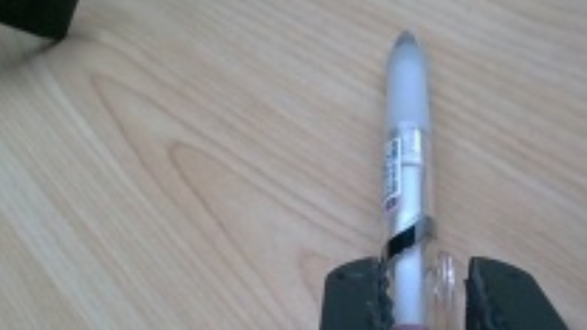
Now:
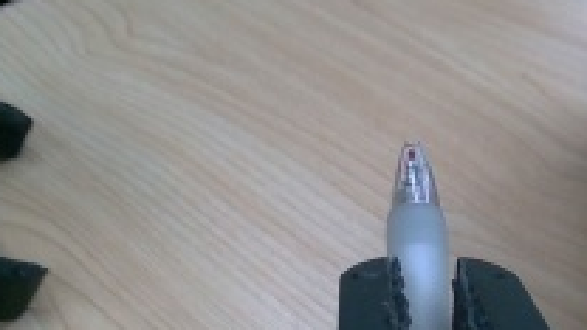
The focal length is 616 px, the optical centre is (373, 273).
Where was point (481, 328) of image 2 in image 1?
on the gripper
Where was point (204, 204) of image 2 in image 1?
[286, 3]
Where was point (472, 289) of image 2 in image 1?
on the gripper
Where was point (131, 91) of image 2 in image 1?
out of view
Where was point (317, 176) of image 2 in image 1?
out of view
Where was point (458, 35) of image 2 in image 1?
out of view
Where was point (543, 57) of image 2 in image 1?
out of view
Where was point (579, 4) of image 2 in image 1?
out of view
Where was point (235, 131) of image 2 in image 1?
out of view
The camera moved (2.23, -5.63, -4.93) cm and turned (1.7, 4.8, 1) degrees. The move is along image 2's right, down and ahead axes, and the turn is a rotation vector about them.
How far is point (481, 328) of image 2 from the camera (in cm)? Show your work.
Match in image 1: it moves with the camera, so can't triangulate
Estimated depth ≈ 8.5 cm
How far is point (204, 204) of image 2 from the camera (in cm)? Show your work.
Match in image 1: (286, 3)
Lens distortion: small
With the camera's turn undone = (286, 3) rotated by (-1.7, -4.8, -1) degrees = (229, 22)
Parallax in y = 22 - 204 = -182 px
Pixels from centre = 22 - 273 = -251 px
Depth = (focal length · move down - pixels from centre · move ahead) / parallax = (616 · (-5.63) - (-251) · (-4.93)) / (-182) = (-3468.08 - 1237.43) / (-182) = -4705.51 / (-182) = 25.9 cm
